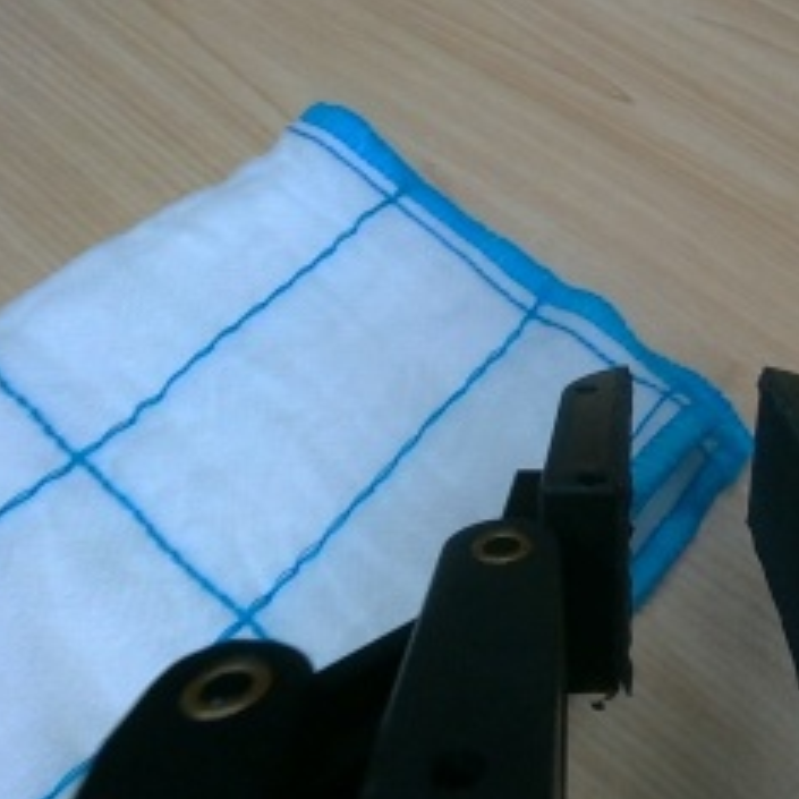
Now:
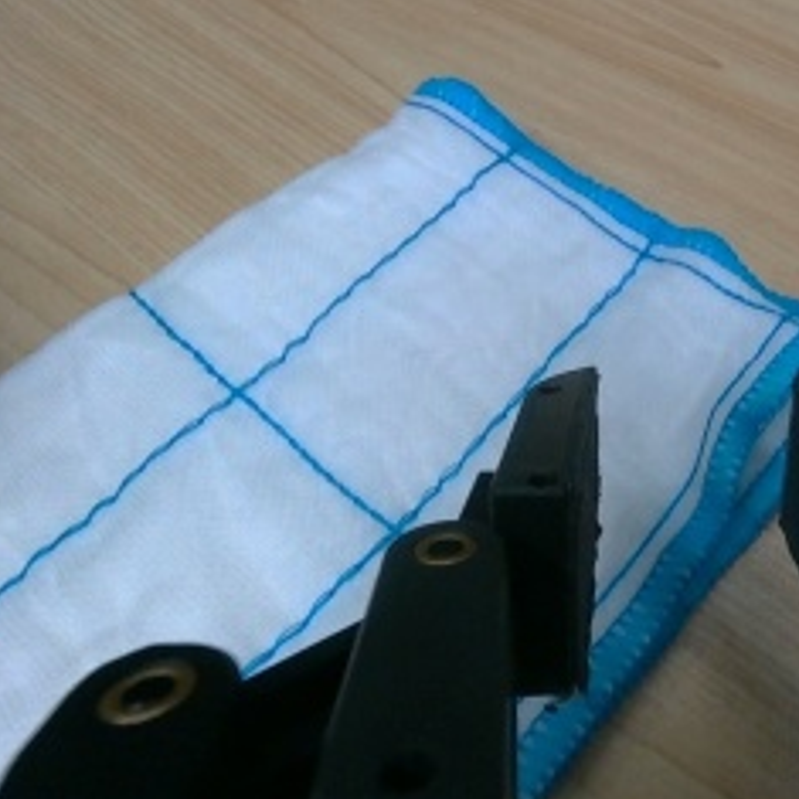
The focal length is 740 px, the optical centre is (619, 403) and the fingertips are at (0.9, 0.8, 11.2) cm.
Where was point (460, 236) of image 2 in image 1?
[337, 287]
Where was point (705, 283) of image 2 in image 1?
[588, 352]
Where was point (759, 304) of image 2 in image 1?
[642, 378]
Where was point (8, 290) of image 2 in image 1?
out of view
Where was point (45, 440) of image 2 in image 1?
out of view
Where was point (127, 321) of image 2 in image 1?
out of view
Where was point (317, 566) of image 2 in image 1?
[155, 658]
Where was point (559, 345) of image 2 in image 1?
[434, 413]
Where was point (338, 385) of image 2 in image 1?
[192, 453]
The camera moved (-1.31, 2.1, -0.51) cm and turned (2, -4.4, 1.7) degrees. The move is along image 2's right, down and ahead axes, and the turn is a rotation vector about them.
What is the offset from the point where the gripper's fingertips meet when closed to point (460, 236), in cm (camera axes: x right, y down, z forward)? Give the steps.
In image 1: (337, 287)
Lens distortion: small
Without the rotation = (337, 287) rotated by (-2, 4.4, -1.7) degrees = (399, 323)
Shift in y = 323 - 236 = 87 px
Pixels from centre = 323 - 403 = -80 px
Depth = (focal length * move down - pixels from centre * move ahead) / shift = (740 * 2.1 - (-80) * (-0.51)) / 87 = (1554 - 40.8) / 87 = 1513.2 / 87 = 17.4 cm
Right of the camera = (x - centre x) * depth / focal length = (460 - 619) * 17.4 / 740 = -3.7 cm
Down from the camera = (y - centre y) * depth / focal length = (236 - 403) * 17.4 / 740 = -3.9 cm
From the fingertips = (right, down, depth) - fingertips = (-3.7, -3.9, 17.4) - (0.9, 0.8, 11.2) = (-4.6, -4.7, 6.2) cm
Between the fingers? no
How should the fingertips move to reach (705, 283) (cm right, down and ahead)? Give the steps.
In image 1: (588, 352)
Lens distortion: small
Without the rotation = (588, 352) rotated by (-2, 4.4, -1.7) degrees = (644, 378)
Shift in y = 378 - 283 = 95 px
Pixels from centre = 378 - 403 = -25 px
Depth = (focal length * move down - pixels from centre * move ahead) / shift = (740 * 2.1 - (-25) * (-0.51)) / 95 = (1554 - 12.75) / 95 = 1541.25 / 95 = 16.2 cm
Right of the camera = (x - centre x) * depth / focal length = (705 - 619) * 16.2 / 740 = 1.9 cm
Down from the camera = (y - centre y) * depth / focal length = (283 - 403) * 16.2 / 740 = -2.6 cm
From the fingertips = (right, down, depth) - fingertips = (1.9, -2.6, 16.2) - (0.9, 0.8, 11.2) = (1.0, -3.4, 5.0) cm
Between the fingers? no
